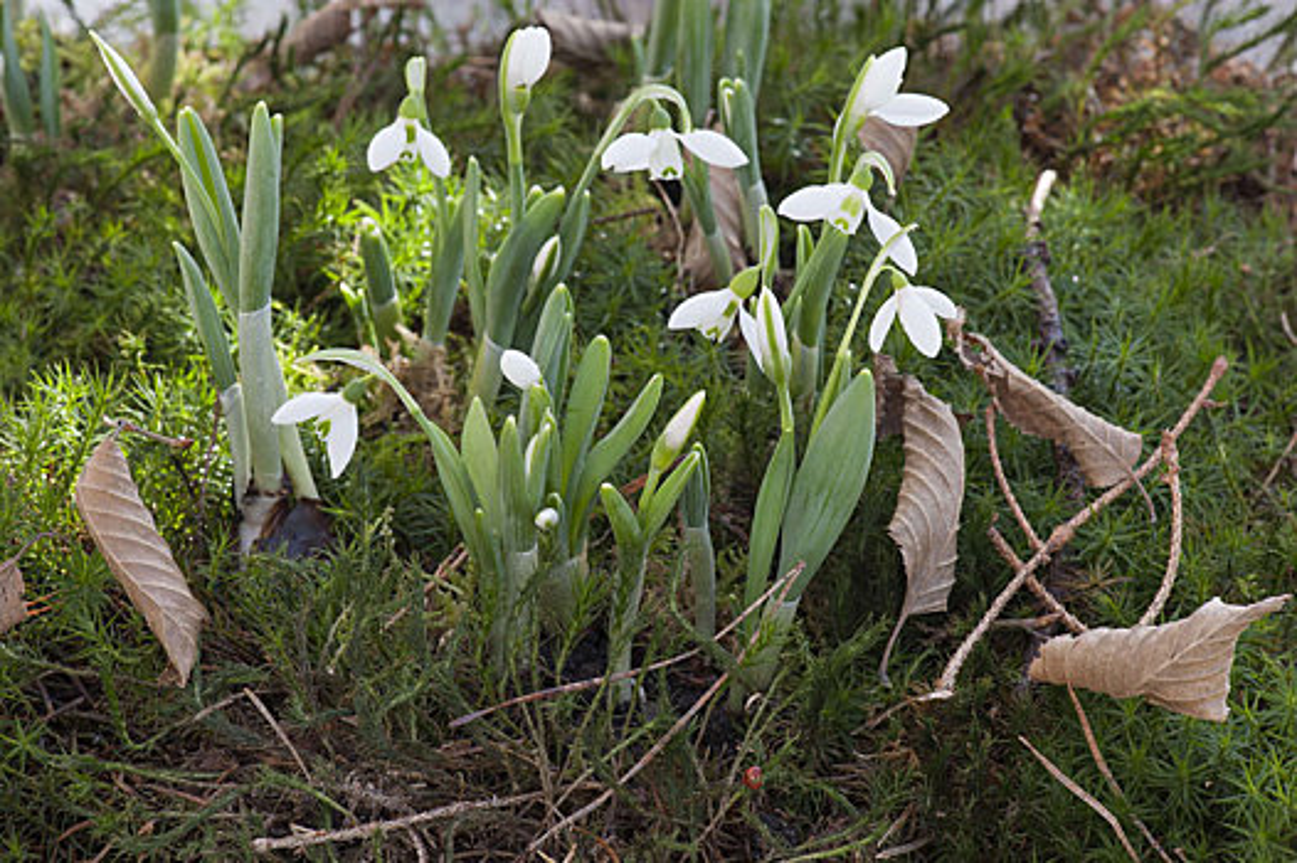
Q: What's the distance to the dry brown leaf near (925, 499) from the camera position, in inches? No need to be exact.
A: roughly 23 inches
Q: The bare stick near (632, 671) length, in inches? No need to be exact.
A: roughly 4 inches
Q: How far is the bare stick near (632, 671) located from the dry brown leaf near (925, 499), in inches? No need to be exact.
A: roughly 4 inches
